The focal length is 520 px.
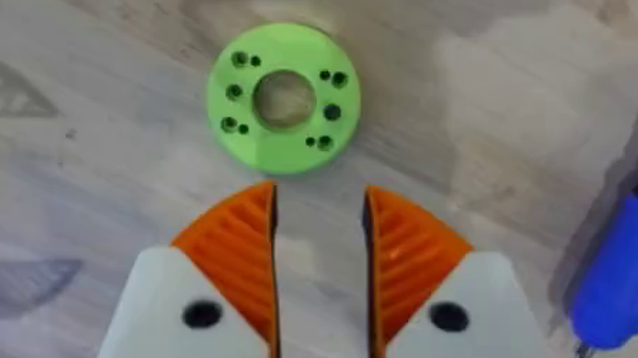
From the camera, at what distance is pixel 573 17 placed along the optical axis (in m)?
0.306

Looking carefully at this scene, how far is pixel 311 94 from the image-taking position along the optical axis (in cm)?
31.1

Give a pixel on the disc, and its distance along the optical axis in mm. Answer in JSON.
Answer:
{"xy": [283, 97], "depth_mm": 313}

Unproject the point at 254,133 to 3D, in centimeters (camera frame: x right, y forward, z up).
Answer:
(-3.8, 30.6, 2.7)

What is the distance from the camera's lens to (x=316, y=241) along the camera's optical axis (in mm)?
354

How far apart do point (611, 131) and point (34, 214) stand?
0.375 meters

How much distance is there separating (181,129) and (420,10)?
0.160m

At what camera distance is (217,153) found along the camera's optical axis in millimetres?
329

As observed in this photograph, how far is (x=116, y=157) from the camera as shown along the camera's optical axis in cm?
32.8

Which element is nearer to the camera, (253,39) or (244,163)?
(253,39)

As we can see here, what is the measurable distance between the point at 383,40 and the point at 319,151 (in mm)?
76

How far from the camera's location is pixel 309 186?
1.111 feet

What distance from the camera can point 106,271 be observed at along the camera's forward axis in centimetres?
35.7

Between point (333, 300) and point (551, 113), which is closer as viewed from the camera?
point (551, 113)

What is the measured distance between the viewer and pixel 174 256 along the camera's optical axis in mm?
147

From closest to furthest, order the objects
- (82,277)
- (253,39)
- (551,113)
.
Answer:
(253,39), (551,113), (82,277)

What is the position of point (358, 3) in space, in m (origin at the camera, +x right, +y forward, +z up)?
(0.023, 0.299, 0.101)

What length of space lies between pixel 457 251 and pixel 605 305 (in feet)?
0.783
